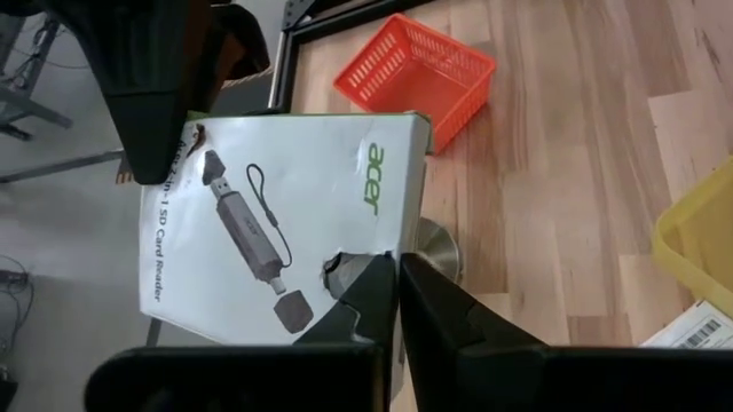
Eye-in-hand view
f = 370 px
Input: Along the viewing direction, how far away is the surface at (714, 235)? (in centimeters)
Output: Roughly 28.5 cm from the viewpoint.
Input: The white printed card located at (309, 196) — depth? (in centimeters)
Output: 11.9 cm from the camera.
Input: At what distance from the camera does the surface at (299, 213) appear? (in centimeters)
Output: It's roughly 12.1 cm from the lens.
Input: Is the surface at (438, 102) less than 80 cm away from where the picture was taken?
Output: Yep.
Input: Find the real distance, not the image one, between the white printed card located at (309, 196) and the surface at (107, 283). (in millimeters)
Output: Approximately 2351 mm.
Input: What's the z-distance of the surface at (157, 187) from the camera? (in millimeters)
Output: The camera is 150 mm from the surface at (157, 187).
